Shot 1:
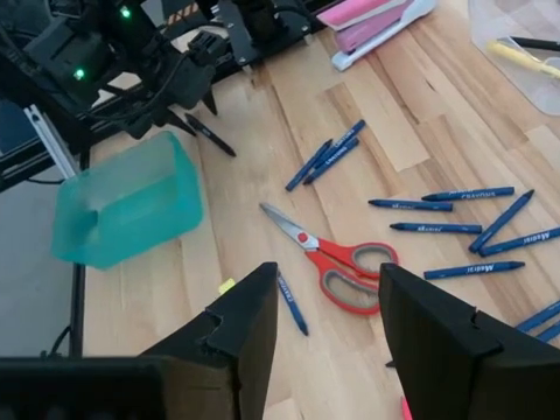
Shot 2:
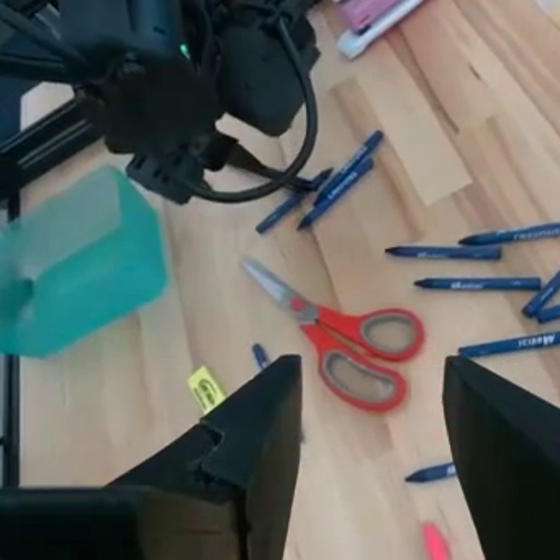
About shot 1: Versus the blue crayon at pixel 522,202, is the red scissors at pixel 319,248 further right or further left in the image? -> left
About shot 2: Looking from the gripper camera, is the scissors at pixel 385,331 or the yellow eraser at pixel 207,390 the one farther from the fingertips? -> the yellow eraser
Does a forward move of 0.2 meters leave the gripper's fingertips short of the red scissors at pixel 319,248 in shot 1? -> yes
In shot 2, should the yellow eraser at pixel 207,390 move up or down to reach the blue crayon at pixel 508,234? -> up
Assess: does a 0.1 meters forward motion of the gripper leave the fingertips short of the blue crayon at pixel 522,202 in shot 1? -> yes
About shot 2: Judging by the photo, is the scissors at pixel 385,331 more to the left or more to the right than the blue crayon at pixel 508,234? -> left
